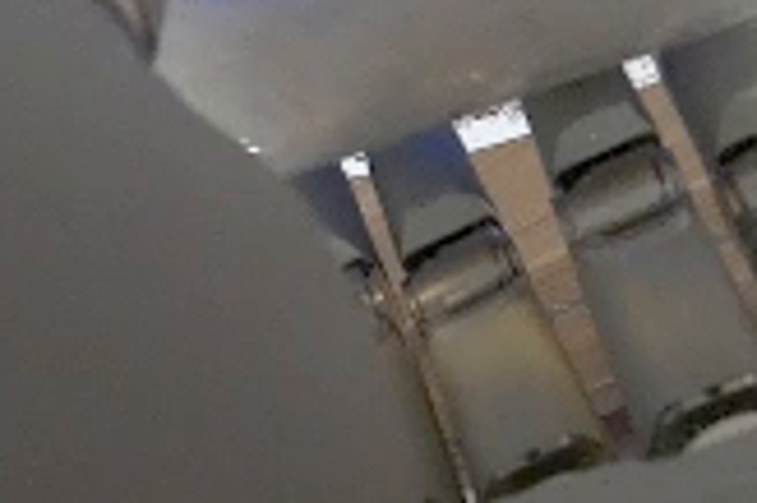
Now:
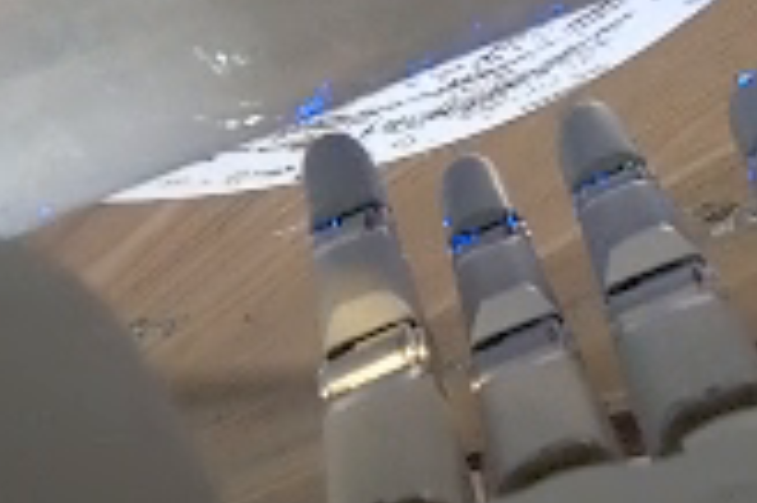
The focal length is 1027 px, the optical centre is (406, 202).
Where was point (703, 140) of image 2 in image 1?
out of view
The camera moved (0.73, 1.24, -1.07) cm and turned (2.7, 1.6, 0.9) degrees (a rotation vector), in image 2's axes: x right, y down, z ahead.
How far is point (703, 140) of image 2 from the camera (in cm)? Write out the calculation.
In image 1: out of view, so can't triangulate
Depth by eye: about 35.4 cm
